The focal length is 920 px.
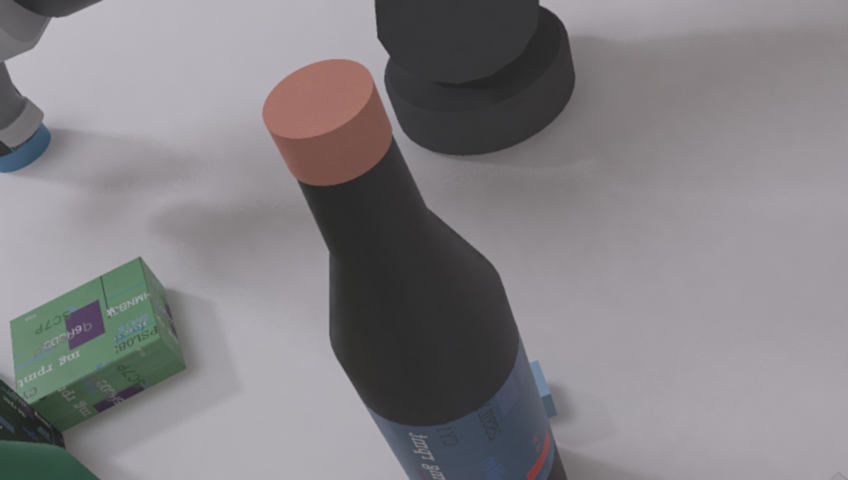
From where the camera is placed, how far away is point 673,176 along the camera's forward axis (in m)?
0.494

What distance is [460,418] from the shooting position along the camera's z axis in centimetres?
29.8

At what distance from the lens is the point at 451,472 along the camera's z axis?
0.323 meters

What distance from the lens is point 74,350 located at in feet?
1.595

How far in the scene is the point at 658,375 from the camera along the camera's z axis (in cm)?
41.9

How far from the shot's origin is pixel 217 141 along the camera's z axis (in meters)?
0.622

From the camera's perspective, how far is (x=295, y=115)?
232 mm

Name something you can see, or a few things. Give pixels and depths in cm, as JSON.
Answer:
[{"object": "bottle", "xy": [408, 292], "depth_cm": 26.7}]

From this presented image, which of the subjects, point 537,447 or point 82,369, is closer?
point 537,447

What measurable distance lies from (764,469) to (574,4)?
34.8 centimetres

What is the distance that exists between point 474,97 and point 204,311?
7.71 inches

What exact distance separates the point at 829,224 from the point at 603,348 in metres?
0.127

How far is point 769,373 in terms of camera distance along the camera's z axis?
405 mm

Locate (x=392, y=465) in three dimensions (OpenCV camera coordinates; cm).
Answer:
(-1.5, 10.4, 42.5)

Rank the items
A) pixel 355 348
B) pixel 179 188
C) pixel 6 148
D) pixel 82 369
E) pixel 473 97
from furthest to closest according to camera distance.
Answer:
pixel 6 148, pixel 179 188, pixel 473 97, pixel 82 369, pixel 355 348

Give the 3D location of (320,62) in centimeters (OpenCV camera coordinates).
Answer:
(-2.7, -4.7, 24.4)

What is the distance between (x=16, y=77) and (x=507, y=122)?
17.60 inches

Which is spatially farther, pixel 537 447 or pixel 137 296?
pixel 137 296
